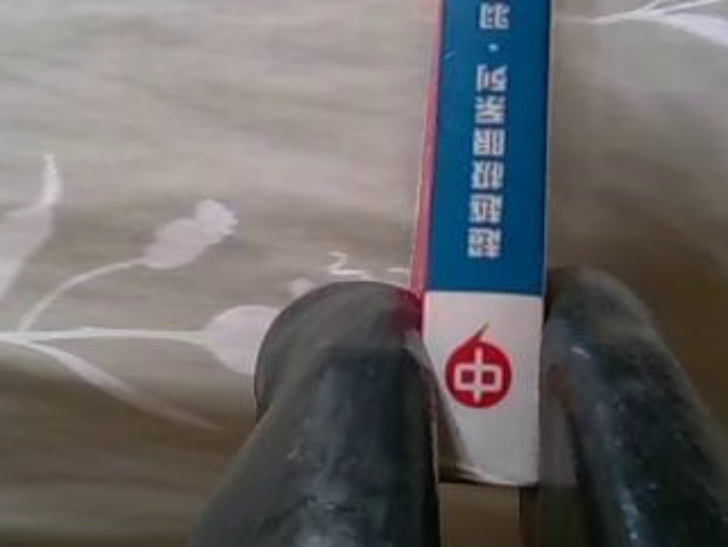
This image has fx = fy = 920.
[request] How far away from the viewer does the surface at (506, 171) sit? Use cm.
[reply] Around 9.1 centimeters.
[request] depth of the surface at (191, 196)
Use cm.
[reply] About 29.9 centimeters.
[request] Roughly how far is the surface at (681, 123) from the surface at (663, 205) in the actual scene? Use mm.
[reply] About 29 millimeters.
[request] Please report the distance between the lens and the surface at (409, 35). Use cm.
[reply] It's roughly 31.1 centimeters from the lens.
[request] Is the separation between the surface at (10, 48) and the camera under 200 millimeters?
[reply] No.
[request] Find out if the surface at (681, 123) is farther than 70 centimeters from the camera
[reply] No.
